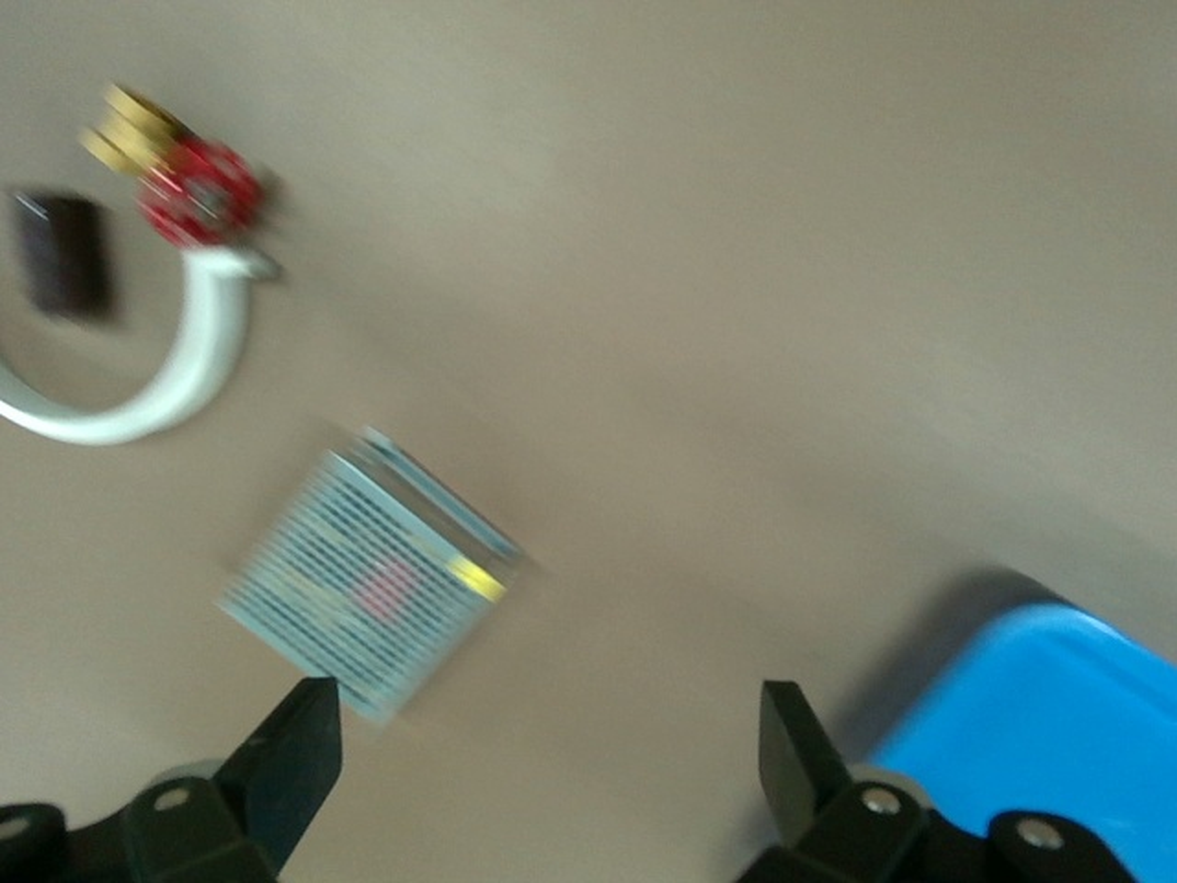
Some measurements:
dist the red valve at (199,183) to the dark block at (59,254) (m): 0.095
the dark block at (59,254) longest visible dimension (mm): 62
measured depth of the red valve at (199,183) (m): 0.317
